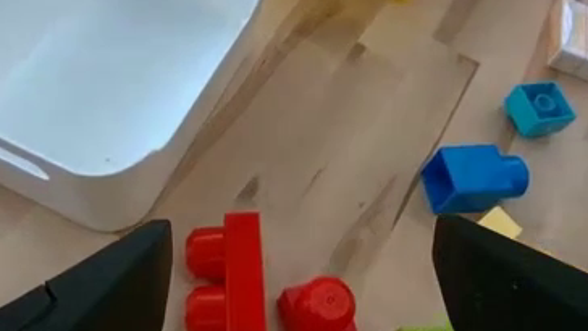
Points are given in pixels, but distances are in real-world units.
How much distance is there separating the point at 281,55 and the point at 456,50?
0.140m

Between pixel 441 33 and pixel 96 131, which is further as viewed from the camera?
pixel 441 33

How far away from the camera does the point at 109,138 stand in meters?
0.311

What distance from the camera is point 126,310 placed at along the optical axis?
7.9 cm

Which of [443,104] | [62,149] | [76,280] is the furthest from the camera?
[443,104]

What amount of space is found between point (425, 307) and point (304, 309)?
3.32 inches

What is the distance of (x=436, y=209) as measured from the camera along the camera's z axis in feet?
1.071

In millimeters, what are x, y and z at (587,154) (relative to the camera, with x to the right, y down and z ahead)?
(206, -8, 383)

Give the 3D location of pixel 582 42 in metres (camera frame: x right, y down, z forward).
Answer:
(0.220, -0.094, 0.412)

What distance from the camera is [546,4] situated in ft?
1.527

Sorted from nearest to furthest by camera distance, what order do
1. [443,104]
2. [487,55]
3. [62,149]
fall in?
[62,149] < [443,104] < [487,55]

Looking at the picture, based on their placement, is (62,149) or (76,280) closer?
(76,280)

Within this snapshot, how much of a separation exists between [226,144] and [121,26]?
0.118m

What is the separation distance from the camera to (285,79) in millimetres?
365

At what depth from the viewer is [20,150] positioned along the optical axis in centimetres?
21.6

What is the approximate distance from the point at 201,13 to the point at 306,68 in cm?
8.5

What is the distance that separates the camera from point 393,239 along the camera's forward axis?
0.318 meters

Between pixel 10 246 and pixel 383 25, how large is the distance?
30.4 centimetres

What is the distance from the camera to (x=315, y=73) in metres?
0.373

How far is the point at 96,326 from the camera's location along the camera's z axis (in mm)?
68

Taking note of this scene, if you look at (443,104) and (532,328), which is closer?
(532,328)

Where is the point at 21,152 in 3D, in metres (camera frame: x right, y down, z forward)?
(-0.117, -0.006, 0.217)

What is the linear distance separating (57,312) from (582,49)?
43.7 centimetres
